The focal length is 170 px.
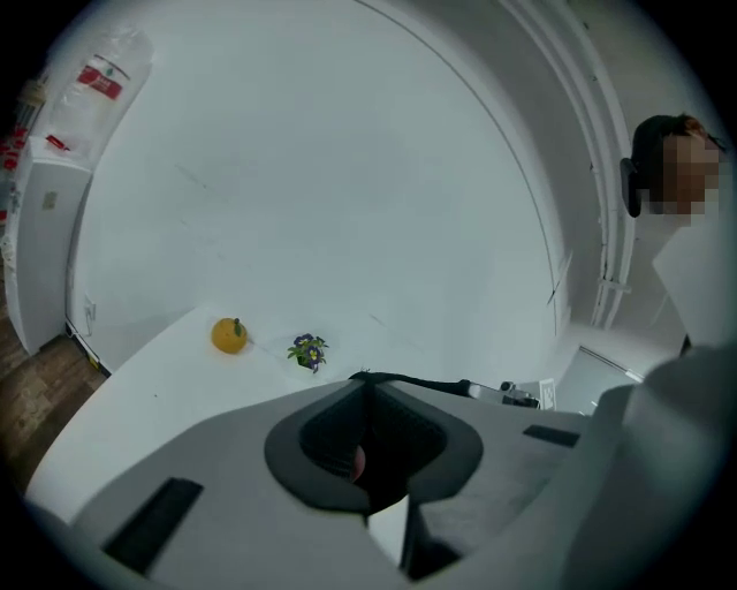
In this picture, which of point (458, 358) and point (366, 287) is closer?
point (366, 287)

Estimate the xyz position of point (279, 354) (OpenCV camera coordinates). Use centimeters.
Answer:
(-29.2, 20.4, 52.9)

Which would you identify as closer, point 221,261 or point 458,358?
point 221,261

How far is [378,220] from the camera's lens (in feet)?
1.682

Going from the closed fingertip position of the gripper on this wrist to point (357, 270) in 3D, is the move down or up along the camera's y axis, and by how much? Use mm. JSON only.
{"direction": "up", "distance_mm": 126}

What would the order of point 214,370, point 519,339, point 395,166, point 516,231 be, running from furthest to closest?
point 519,339
point 516,231
point 395,166
point 214,370

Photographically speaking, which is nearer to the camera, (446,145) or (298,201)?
(298,201)

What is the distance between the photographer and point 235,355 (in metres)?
0.401

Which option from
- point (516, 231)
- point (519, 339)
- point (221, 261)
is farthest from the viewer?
point (519, 339)

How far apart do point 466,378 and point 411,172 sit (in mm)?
1106

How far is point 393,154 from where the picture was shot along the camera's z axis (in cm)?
46.7

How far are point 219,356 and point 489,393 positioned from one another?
0.576 m

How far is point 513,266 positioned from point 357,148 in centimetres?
95.5

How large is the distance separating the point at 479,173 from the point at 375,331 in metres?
0.790

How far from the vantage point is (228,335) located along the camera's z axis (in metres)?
0.374

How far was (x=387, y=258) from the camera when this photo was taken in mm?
554

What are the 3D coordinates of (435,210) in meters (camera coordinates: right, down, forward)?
(0.247, -0.298, 0.562)

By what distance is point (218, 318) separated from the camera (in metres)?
0.432

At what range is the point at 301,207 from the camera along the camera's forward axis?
0.439 metres

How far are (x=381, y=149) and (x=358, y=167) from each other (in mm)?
105

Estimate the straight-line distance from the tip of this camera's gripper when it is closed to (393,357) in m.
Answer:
0.609

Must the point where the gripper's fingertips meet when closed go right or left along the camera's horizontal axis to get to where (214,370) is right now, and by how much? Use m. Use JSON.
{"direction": "left", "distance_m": 0.367}

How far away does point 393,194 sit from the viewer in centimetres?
50.3

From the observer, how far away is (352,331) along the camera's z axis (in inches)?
23.13

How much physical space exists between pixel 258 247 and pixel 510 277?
116.4 cm

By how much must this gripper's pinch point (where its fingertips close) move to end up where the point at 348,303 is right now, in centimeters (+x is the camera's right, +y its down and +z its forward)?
(-6.7, -2.1, 44.6)

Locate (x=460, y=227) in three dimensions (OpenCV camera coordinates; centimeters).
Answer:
(36.9, -26.1, 61.3)
